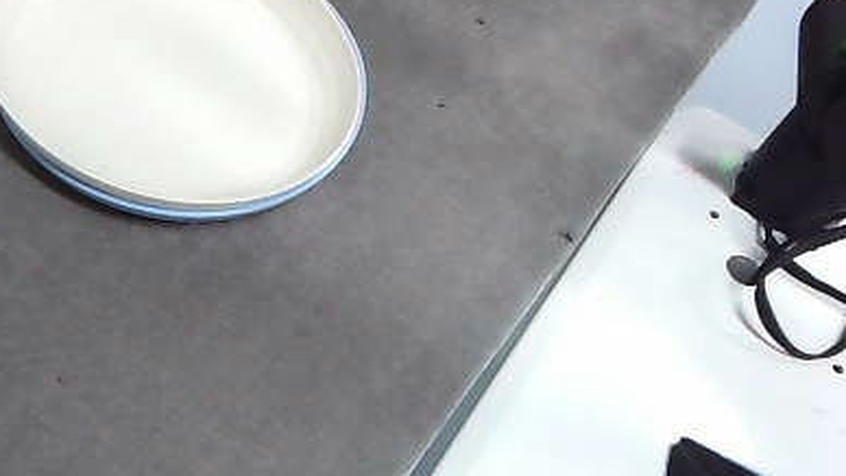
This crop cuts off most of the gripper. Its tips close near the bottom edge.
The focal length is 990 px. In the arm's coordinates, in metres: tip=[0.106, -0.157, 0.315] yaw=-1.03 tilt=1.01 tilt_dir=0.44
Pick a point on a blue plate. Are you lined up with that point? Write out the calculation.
Blue plate: pixel (162, 201)
Spot straight below the gripper: below the picture
Gap right in the picture ≈ -0.029 m
Gap up in the picture ≈ 0.251 m
Picture right, in the arm's axes = (cos(yaw), sin(yaw)) = (cos(-1.03), sin(-1.03)) = (0.515, -0.857)
Picture up, in the arm's axes = (-sin(yaw), cos(yaw)) = (0.857, 0.515)
Move = gap right × picture right + gap up × picture up = -0.029 × (0.515, -0.857) + 0.251 × (0.857, 0.515) = (0.200, 0.154) m
New position = tip + move = (0.106, -0.157) + (0.200, 0.154) = (0.306, -0.003) m
Length of the move = √(0.200² + 0.154²) = 0.252 m
Lined up (within 0.02 m)? 0.252 ≥ 0.02, so no
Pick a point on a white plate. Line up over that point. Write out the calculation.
White plate: pixel (168, 60)
Spot straight below the gripper: below the picture
Gap right in the picture ≈ -0.033 m
Gap up in the picture ≈ 0.355 m
Picture right, in the arm's axes = (cos(yaw), sin(yaw)) = (cos(-1.03), sin(-1.03)) = (0.515, -0.857)
Picture up, in the arm's axes = (-sin(yaw), cos(yaw)) = (0.857, 0.515)
Move = gap right × picture right + gap up × picture up = -0.033 × (0.515, -0.857) + 0.355 × (0.857, 0.515) = (0.287, 0.211) m
New position = tip + move = (0.106, -0.157) + (0.287, 0.211) = (0.393, 0.054) m
Length of the move = √(0.287² + 0.211²) = 0.356 m
Already lined up (within 0.02 m)? 0.356 ≥ 0.02, so no
